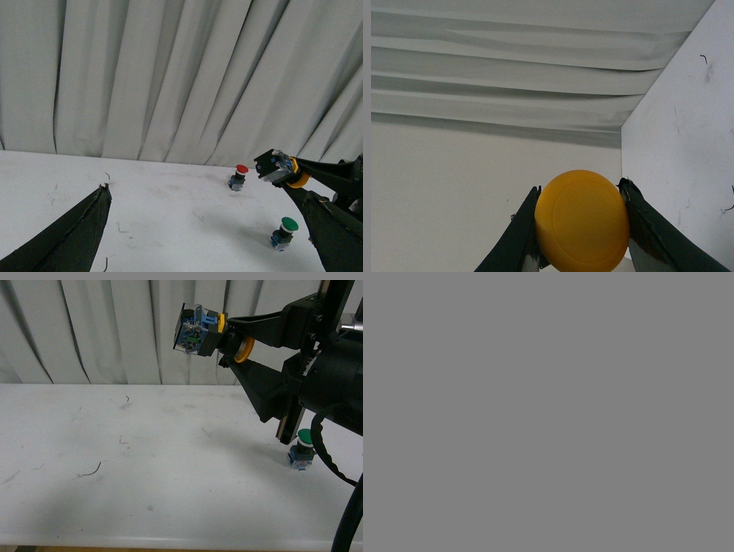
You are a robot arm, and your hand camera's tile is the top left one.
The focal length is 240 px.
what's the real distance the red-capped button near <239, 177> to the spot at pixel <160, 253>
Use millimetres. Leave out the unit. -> 341
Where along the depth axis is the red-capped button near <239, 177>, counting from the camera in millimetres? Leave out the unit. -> 704
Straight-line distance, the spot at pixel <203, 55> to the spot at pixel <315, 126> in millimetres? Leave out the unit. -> 499
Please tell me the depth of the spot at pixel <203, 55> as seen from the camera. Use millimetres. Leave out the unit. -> 594
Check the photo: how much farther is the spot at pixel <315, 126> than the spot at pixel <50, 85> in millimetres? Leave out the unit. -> 274
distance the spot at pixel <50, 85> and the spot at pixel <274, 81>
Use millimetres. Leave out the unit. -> 584
